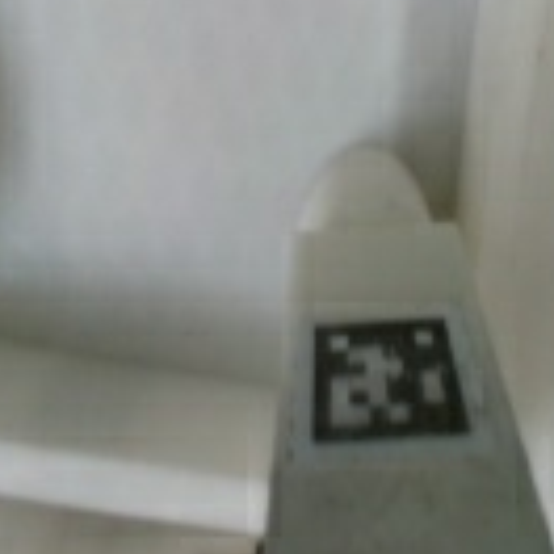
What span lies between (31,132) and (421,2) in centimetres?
8.6

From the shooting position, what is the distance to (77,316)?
0.159 metres

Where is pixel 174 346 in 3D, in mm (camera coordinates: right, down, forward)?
(-24, 9, 159)

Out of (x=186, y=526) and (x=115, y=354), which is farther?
(x=115, y=354)

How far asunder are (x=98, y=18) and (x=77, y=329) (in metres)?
0.041

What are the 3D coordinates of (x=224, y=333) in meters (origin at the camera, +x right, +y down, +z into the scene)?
(-0.012, 0.007, 0.157)

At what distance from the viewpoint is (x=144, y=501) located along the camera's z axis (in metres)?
0.138

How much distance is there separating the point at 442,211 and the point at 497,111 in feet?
0.105

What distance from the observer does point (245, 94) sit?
0.147 m

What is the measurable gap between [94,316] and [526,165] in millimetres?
98

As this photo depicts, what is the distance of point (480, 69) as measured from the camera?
133 mm

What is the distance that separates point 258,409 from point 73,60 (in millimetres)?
58

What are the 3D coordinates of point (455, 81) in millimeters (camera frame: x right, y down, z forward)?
(39, -24, 142)

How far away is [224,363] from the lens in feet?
0.520

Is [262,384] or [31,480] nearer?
[31,480]

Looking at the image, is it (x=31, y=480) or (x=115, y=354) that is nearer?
(x=31, y=480)

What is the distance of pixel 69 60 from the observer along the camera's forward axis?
5.86 inches

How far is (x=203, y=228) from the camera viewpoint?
15.3 centimetres

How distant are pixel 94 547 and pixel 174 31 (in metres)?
0.063

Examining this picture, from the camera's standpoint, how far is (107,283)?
0.516ft

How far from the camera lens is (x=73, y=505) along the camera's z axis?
14.0 cm
